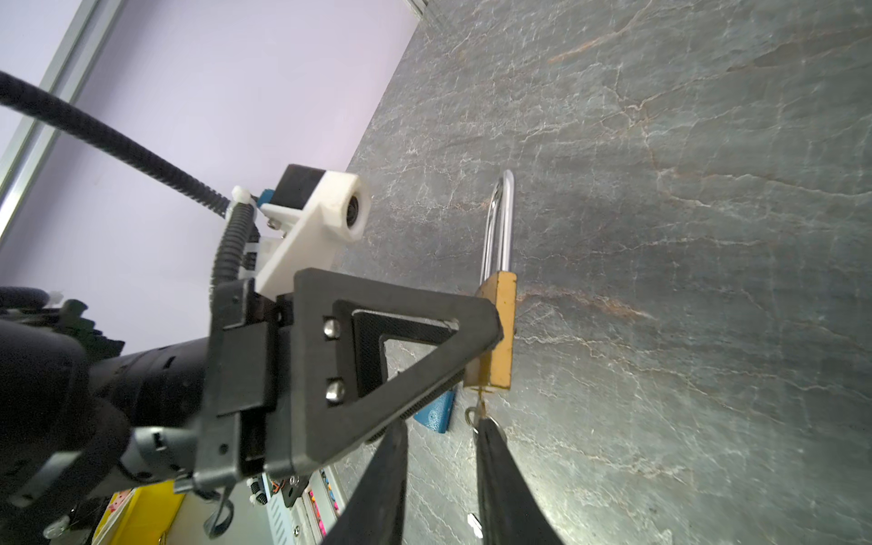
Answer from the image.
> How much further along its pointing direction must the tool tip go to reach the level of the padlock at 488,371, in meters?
0.026 m
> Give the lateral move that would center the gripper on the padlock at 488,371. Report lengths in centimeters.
2.0 cm to the right
